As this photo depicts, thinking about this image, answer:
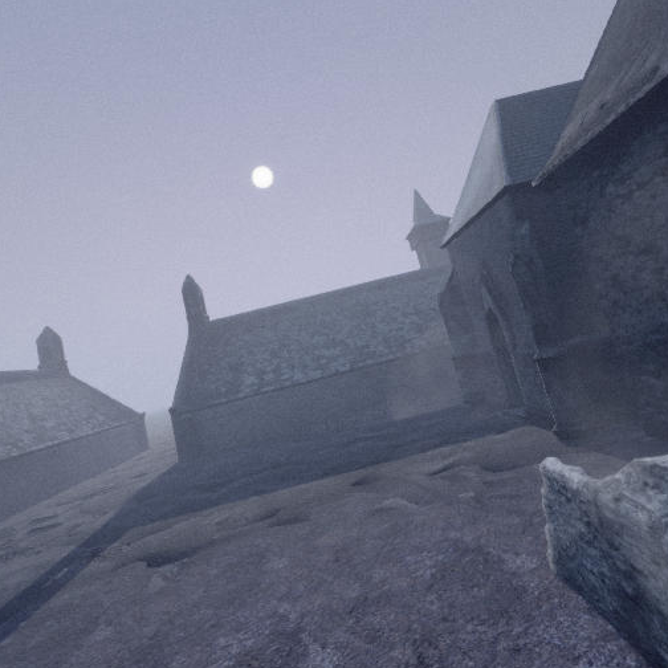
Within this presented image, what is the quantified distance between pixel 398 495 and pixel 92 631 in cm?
699

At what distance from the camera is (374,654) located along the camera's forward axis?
5.75m

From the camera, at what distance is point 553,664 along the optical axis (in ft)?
16.1

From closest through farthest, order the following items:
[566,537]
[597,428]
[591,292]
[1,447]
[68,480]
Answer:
[566,537], [597,428], [591,292], [1,447], [68,480]

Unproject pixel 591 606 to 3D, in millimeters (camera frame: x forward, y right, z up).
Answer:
(5634, 3200, -3361)

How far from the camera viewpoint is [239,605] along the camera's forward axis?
7.78 metres

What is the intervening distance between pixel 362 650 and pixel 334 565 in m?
2.53

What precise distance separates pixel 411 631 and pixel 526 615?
1493 mm

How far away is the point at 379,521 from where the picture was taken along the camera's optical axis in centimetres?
987

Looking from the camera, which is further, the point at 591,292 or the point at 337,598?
the point at 591,292

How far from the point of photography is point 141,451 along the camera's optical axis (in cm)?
3839

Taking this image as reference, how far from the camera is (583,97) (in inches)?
426

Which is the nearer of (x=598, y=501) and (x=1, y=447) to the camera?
(x=598, y=501)

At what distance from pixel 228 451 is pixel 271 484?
1120 centimetres

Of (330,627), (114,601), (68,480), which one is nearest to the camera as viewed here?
(330,627)

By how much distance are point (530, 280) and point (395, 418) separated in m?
12.3

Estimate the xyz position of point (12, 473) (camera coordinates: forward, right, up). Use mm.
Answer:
(23482, -17681, -7597)

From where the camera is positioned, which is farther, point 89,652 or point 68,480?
point 68,480

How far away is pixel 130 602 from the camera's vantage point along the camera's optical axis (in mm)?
8944

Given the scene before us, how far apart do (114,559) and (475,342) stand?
15.6m

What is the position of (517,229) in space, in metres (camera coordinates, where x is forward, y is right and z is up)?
(13.25, 5.75, 3.31)

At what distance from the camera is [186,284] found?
3355 cm

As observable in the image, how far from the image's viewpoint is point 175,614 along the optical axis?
8.01 metres
